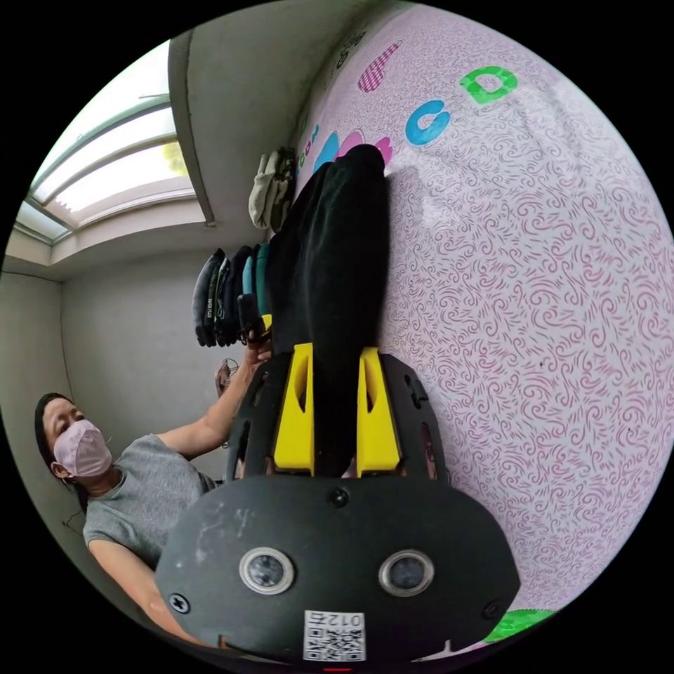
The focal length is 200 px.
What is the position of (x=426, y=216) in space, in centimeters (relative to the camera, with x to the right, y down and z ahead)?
(5.8, -8.2, 10.5)

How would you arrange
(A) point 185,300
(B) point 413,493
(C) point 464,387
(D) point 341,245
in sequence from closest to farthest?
(B) point 413,493 → (C) point 464,387 → (D) point 341,245 → (A) point 185,300

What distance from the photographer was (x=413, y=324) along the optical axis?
0.426 ft

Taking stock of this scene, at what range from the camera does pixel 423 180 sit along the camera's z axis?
99 millimetres

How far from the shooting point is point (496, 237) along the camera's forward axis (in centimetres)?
6.8

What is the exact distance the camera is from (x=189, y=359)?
1596mm

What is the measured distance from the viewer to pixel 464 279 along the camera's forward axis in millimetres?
90

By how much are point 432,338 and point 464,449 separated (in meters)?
0.07

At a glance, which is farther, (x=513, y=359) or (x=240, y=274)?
(x=240, y=274)

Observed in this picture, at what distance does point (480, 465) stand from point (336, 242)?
16.3cm

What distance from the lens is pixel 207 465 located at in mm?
1818

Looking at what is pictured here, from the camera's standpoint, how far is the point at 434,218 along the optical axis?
0.10 metres

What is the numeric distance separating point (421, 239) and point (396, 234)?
0.088ft

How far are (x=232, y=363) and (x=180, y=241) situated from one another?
115.8 cm

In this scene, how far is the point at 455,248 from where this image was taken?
0.09 metres

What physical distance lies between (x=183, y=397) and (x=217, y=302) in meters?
1.60

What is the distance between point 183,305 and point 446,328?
2.11 m

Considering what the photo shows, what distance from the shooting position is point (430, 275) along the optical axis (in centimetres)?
11.2

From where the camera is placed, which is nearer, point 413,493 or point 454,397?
point 413,493

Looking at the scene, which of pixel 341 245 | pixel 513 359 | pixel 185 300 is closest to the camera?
pixel 513 359

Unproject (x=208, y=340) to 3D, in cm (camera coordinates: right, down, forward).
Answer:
(-58.2, -0.5, 76.9)

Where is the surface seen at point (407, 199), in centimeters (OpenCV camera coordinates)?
(5.1, -10.4, 11.6)

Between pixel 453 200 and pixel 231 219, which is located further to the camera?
pixel 231 219
